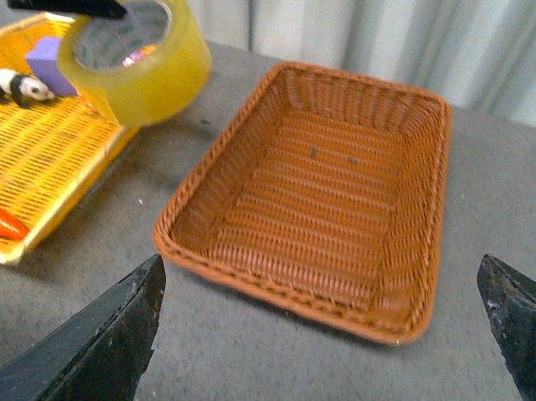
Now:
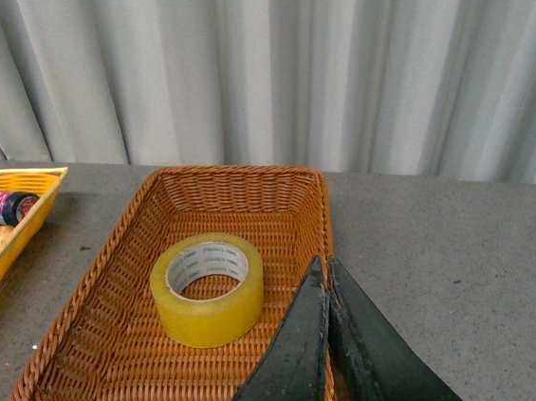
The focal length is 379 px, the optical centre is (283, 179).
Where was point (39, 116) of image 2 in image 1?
out of view
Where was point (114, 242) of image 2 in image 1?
[238, 123]
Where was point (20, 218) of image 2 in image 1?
hidden
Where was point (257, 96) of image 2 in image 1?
[399, 4]
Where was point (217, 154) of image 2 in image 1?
[337, 59]
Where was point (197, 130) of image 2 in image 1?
[326, 29]
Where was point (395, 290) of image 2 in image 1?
[491, 238]
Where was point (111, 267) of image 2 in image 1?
[234, 144]
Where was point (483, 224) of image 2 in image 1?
out of view
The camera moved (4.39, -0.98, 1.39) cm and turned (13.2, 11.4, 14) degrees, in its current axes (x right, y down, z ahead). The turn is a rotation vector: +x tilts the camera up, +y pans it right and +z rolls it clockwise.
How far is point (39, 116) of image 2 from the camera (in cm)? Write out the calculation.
Same point in image 1: out of view, so can't triangulate
Depth ≈ 65.4 cm
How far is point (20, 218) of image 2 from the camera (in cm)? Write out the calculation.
Same point in image 1: hidden, so can't triangulate
Depth ≈ 49.2 cm
